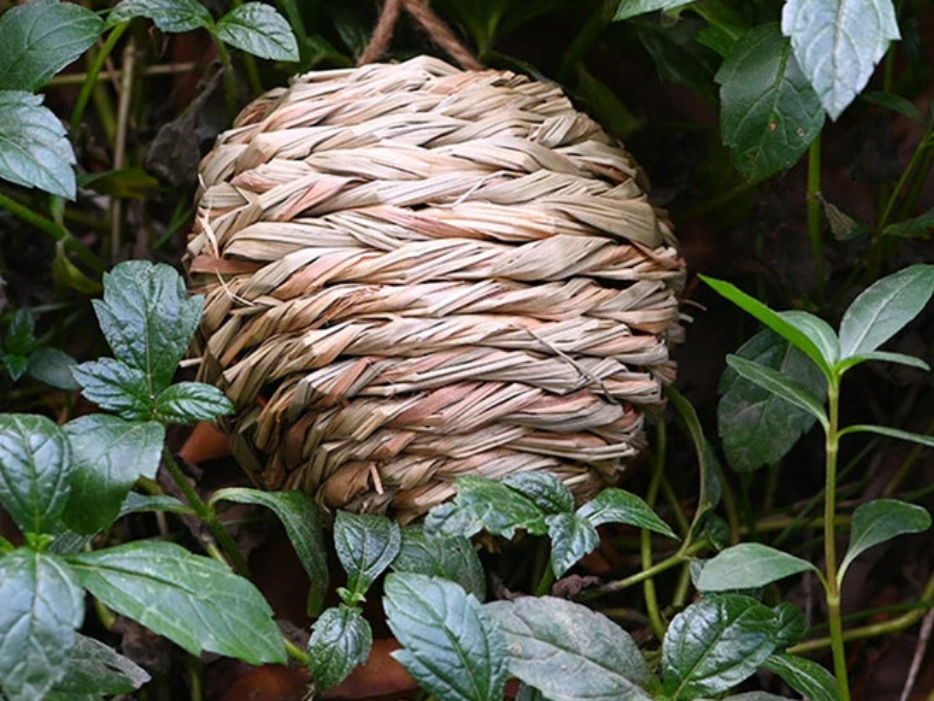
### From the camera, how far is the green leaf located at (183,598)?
~38.7 centimetres

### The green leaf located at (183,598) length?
~4.2 centimetres

